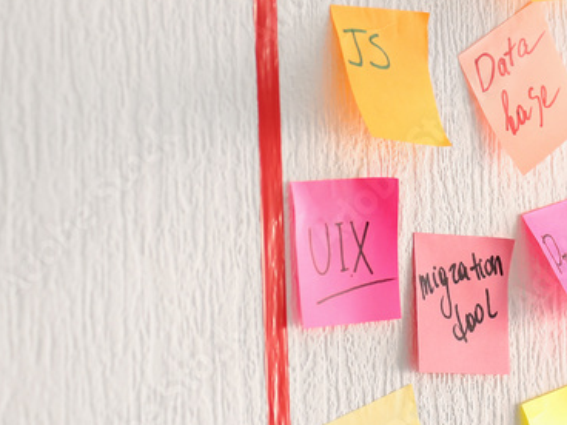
<question>The spot at 456,16 is how far from the camera?</question>
<answer>94.6 centimeters</answer>
<question>What's the camera's distance to the pink sticky note at 524,88?</question>
<answer>95.3 centimeters</answer>
<question>What's the z-distance of the yellow sticky note at 390,71 from the camera?</question>
<answer>92.3 centimeters</answer>
<question>What's the depth to the magenta sticky note at 345,250?</question>
<answer>91.0 centimeters</answer>
<question>At what distance from the camera does the spot at 216,220 appear?</question>
<answer>89.7 centimeters</answer>
